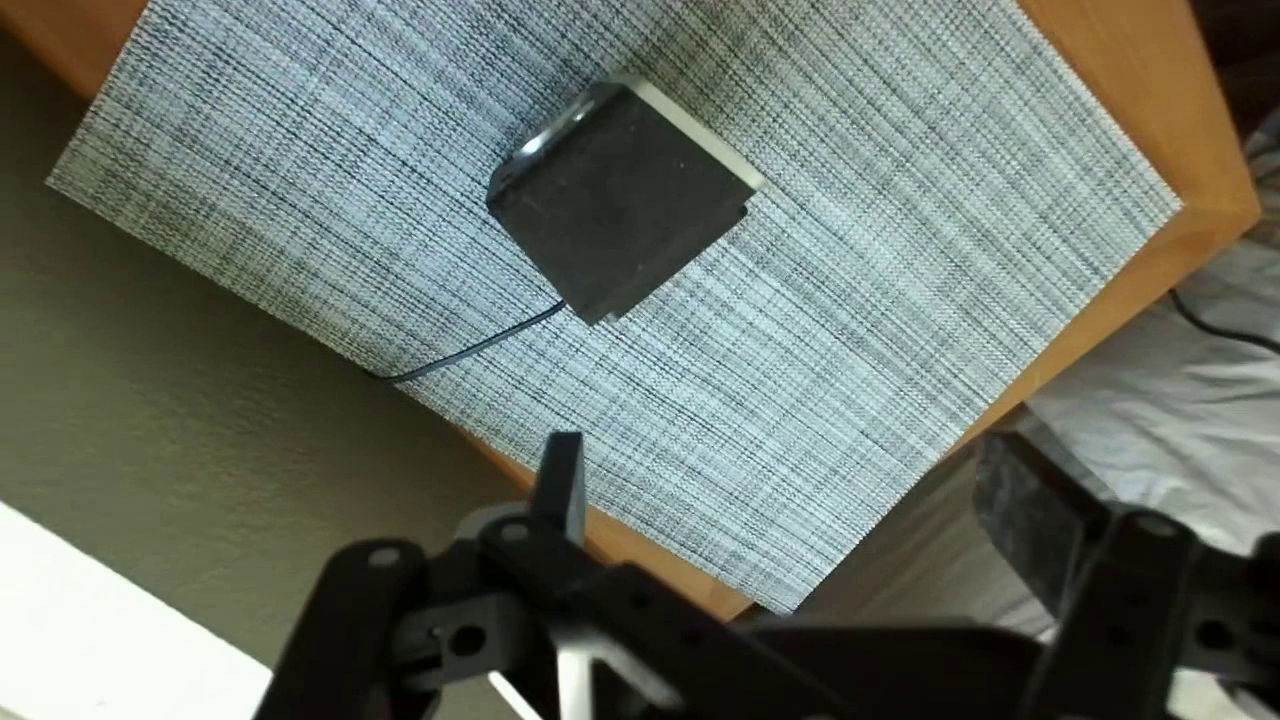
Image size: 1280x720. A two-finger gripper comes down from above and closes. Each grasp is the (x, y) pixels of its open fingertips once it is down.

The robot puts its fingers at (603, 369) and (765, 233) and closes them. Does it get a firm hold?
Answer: No

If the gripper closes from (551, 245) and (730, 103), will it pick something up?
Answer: No

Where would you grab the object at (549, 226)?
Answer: [[525, 263], [711, 116]]

